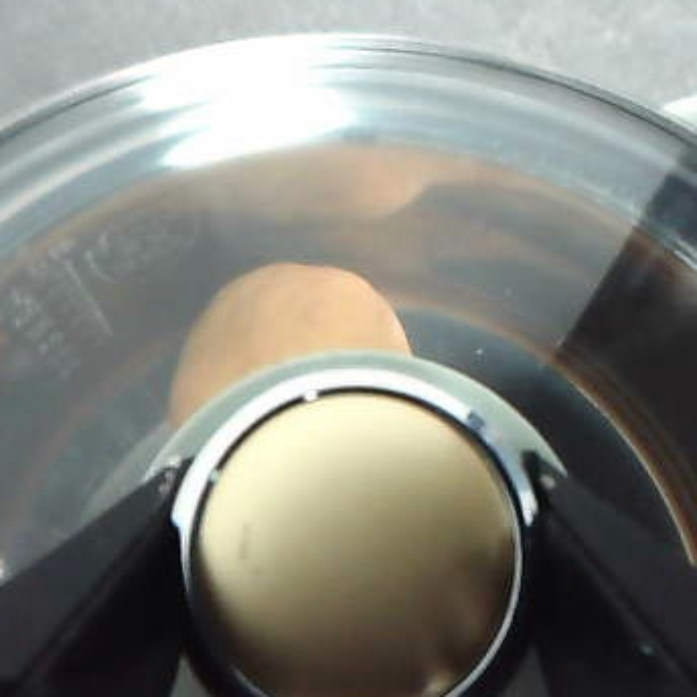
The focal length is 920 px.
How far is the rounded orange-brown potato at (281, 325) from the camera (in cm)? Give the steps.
True size: about 4.6 cm
Edges: (181, 356), (382, 294)
Size in pixels = sqrt((382 - 181)^2 + (356 - 294)^2) = 210 px
Distance from the camera = focal length * true size / size in pixels = 920 * 4.6 / 210 = 20.2 cm
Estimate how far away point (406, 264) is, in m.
0.211
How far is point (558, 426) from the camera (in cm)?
21.3
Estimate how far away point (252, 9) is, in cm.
38.9
